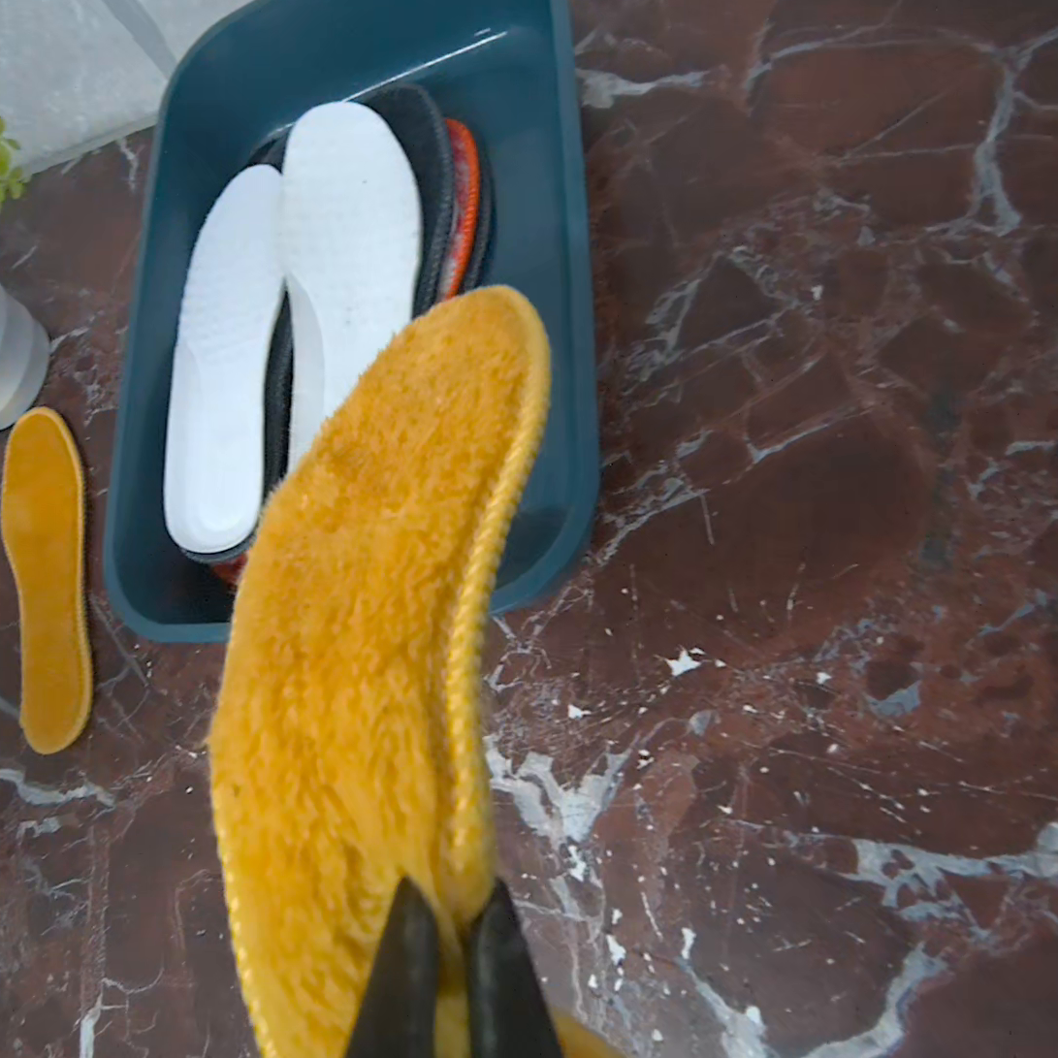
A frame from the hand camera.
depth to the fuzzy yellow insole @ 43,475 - 46.8 centimetres.
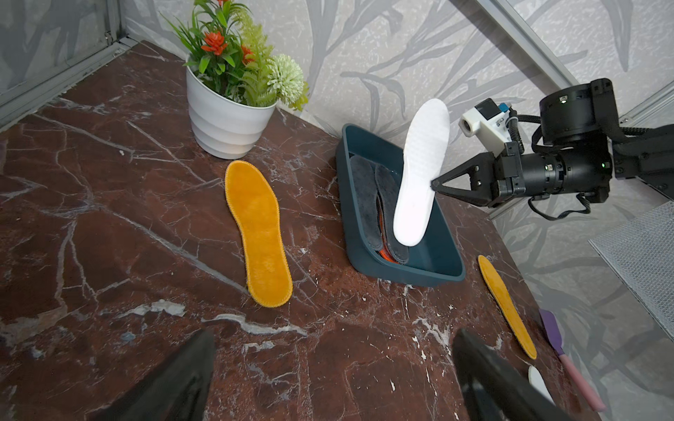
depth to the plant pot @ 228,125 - 33.8 centimetres.
